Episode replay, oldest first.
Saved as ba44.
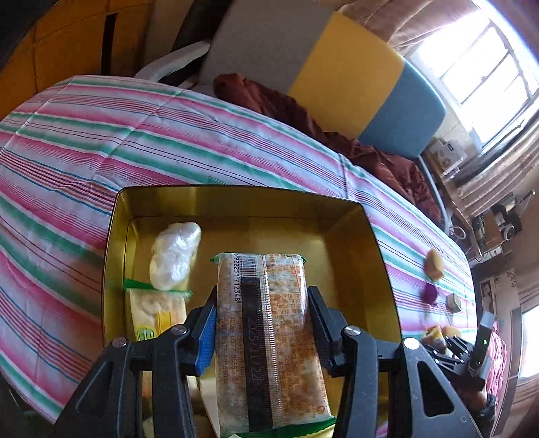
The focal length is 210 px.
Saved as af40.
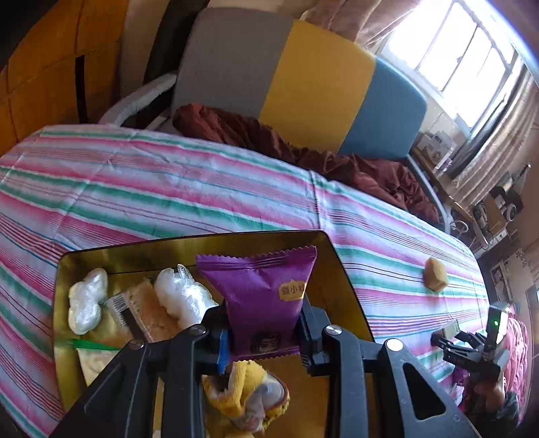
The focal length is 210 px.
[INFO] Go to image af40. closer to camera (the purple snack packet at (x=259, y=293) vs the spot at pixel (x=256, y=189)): The purple snack packet at (x=259, y=293).
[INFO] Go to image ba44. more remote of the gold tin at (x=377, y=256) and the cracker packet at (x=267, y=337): The gold tin.
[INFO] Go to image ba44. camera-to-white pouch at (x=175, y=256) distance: 150 mm.
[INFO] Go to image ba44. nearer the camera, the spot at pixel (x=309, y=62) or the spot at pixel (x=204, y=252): The spot at pixel (x=204, y=252).
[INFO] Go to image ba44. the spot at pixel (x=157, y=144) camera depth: 232 mm.
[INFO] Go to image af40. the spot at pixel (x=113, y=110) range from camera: 354 mm.
